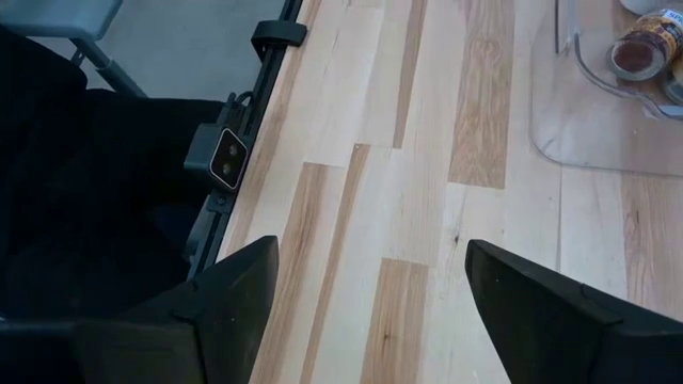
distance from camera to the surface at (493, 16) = 14.0 inches
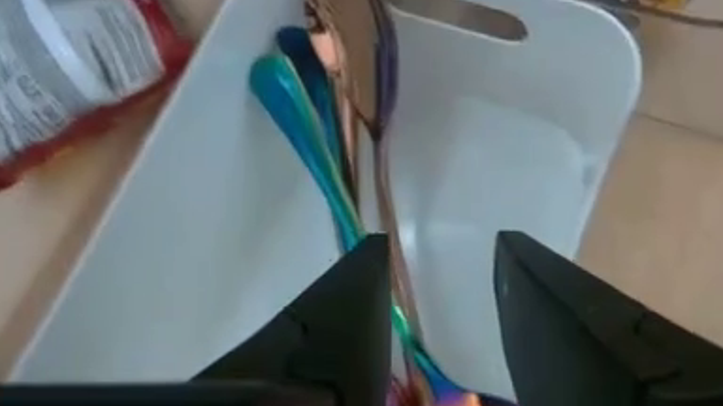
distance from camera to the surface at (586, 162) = 10.0 inches
